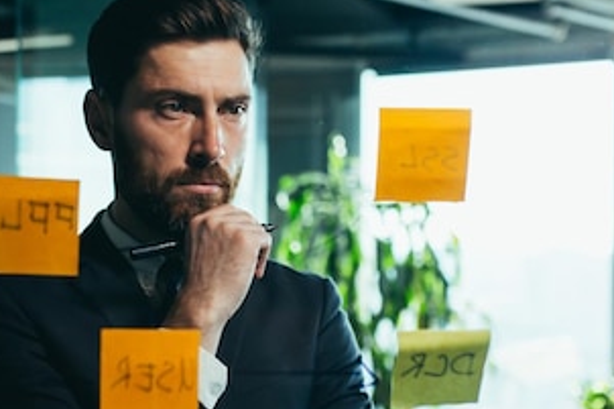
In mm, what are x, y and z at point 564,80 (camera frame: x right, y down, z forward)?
(543, -261, 2255)

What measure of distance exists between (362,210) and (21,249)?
205 cm

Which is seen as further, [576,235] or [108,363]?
[576,235]

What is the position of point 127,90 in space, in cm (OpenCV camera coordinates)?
(-20, -13, 117)

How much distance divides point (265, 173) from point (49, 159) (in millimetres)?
636

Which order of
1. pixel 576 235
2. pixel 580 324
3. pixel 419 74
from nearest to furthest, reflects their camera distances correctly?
pixel 419 74, pixel 576 235, pixel 580 324

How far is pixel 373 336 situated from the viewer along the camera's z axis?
2982 mm

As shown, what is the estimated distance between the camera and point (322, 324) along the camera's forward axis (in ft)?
3.90

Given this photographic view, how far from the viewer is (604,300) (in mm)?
4546

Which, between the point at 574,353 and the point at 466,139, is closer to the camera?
the point at 466,139

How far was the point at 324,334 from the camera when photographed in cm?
118

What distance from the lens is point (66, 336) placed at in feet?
3.61

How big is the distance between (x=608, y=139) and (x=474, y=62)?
48cm

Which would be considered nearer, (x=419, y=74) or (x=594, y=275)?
(x=419, y=74)

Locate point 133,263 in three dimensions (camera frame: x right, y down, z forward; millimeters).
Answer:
(-201, 68, 1180)

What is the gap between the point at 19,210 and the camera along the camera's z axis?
122 centimetres

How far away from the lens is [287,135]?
2.97 meters

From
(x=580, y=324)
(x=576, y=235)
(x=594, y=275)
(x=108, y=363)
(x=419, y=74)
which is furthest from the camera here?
(x=580, y=324)

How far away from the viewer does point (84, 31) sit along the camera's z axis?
110 inches

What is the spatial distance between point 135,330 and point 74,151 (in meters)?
1.55

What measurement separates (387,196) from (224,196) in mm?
358

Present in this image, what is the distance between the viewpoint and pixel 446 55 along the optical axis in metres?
2.13

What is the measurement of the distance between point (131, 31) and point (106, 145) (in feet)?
0.45
